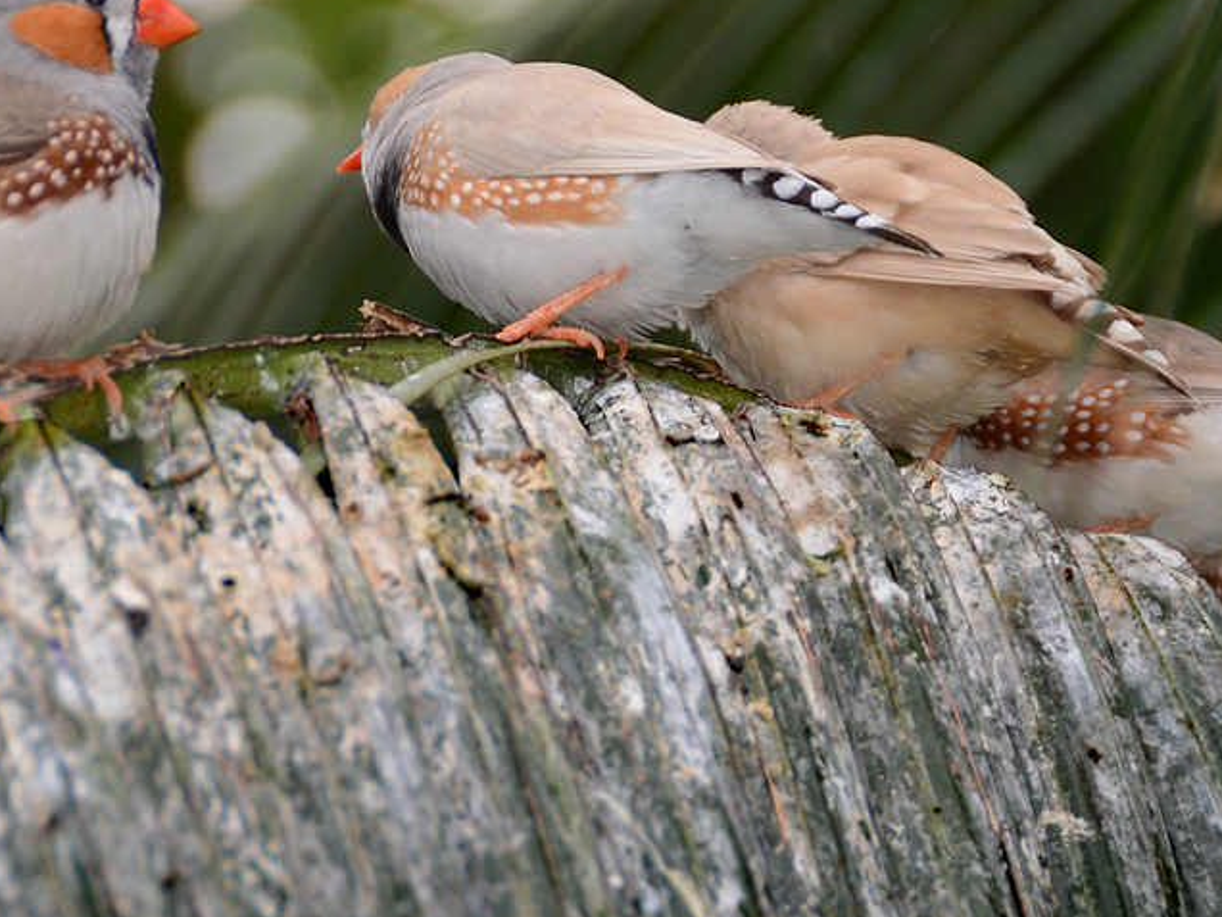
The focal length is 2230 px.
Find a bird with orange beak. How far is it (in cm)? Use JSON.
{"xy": [583, 198], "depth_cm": 37.0}
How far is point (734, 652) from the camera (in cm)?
26.9
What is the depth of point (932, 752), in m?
0.271
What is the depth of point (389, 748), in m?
0.249
